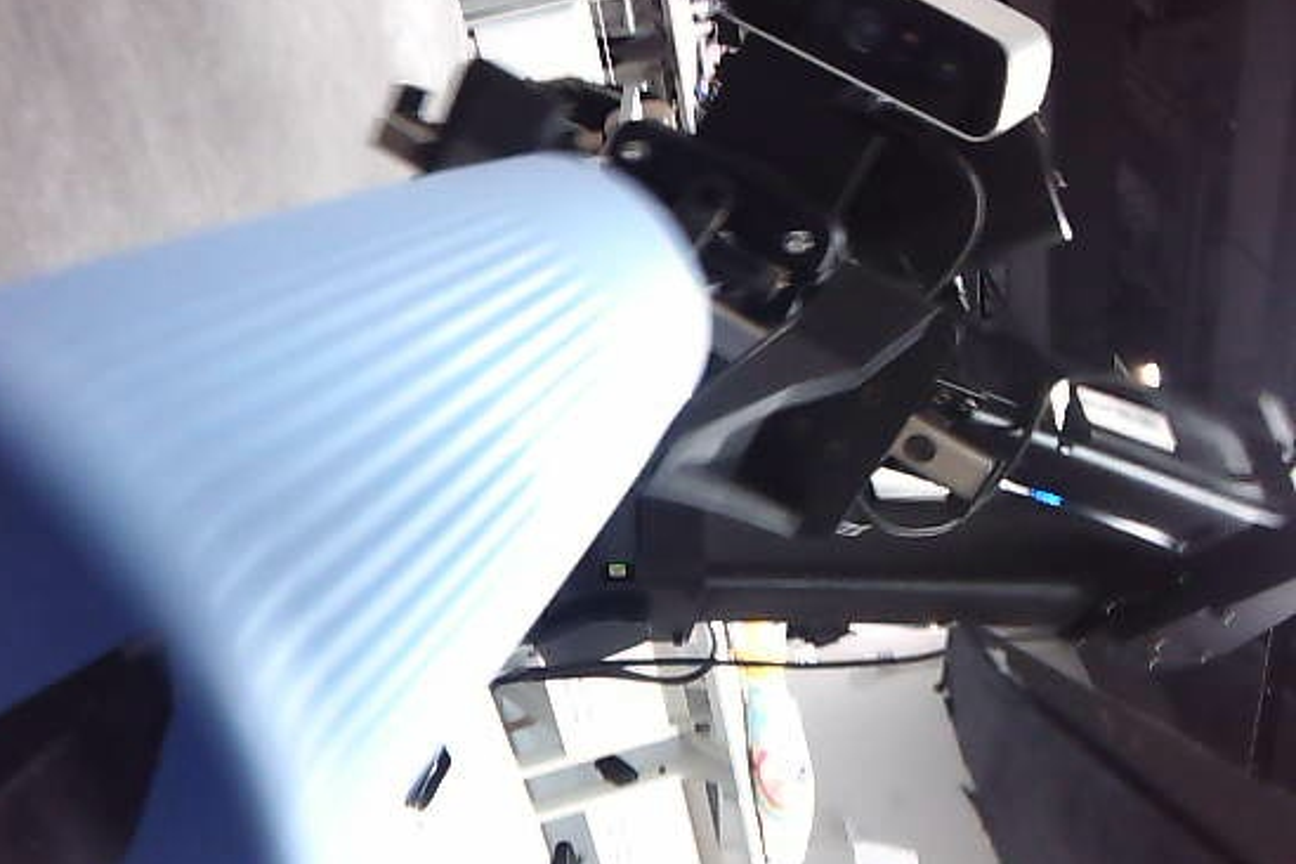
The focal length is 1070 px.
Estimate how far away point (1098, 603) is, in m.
0.450
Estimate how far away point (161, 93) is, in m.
0.381
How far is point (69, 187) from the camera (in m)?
0.322
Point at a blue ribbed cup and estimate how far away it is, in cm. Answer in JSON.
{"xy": [312, 447], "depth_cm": 11.5}
